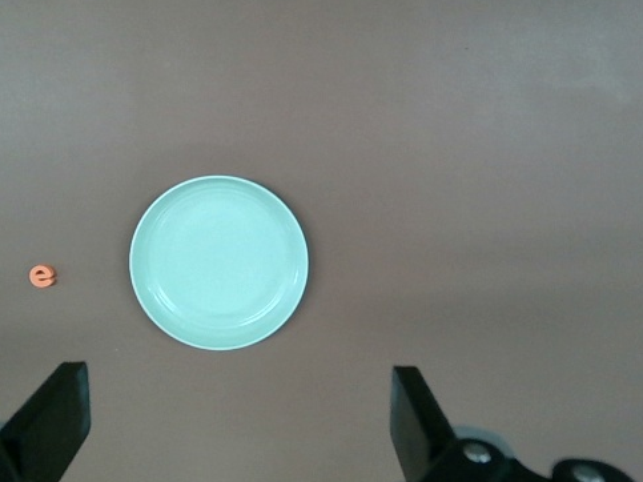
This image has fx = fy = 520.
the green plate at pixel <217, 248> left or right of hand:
left
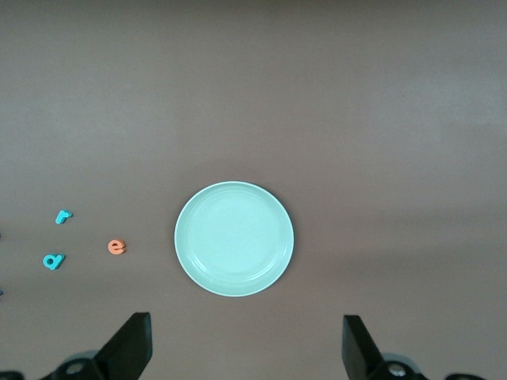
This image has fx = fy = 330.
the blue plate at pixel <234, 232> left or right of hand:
left
